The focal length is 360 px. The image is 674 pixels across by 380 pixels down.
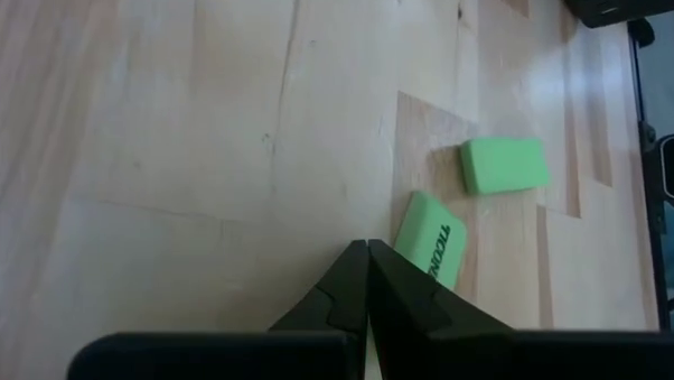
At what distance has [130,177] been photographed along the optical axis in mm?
84

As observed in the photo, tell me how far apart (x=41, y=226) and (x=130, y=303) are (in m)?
0.024

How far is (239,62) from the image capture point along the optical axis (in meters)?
0.102

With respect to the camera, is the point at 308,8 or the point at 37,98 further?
the point at 308,8

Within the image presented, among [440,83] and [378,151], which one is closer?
[378,151]

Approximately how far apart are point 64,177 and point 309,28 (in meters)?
0.080

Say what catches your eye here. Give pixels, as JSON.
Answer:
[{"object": "green oblong block", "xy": [431, 239]}]

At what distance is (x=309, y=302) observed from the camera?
0.221 feet

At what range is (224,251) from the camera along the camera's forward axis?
0.092m

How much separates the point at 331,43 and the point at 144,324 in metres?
0.098

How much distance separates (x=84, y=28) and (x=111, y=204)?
0.041 metres

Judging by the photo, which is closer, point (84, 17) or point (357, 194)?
point (84, 17)

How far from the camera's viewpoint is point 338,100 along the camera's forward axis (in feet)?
0.394

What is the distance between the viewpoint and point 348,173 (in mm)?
117

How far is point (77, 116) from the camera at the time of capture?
0.080 m

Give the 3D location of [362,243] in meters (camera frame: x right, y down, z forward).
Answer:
(0.007, 0.015, 0.104)

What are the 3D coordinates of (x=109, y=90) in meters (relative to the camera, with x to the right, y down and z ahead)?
(-0.053, -0.023, 0.083)

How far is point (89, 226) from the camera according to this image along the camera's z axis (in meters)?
0.078
